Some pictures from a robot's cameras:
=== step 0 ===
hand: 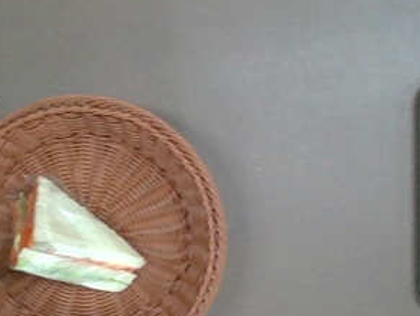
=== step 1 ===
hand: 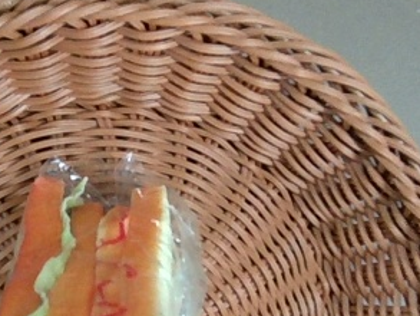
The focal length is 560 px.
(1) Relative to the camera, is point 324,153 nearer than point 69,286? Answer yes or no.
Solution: no
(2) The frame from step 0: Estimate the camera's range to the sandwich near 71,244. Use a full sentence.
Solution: The range from the camera to the sandwich near 71,244 is 494 mm.
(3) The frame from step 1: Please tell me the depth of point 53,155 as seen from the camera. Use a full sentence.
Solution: The distance between the lens and point 53,155 is 217 mm.
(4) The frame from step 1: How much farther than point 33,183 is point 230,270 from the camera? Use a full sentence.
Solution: Point 230,270 is more remote from the camera than point 33,183 by 39 mm.
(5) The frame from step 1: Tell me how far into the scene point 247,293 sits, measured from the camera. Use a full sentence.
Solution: Measured from the camera, point 247,293 is 242 mm away.
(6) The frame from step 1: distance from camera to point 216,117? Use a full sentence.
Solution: As far as I can tell, point 216,117 is 236 mm from the camera.
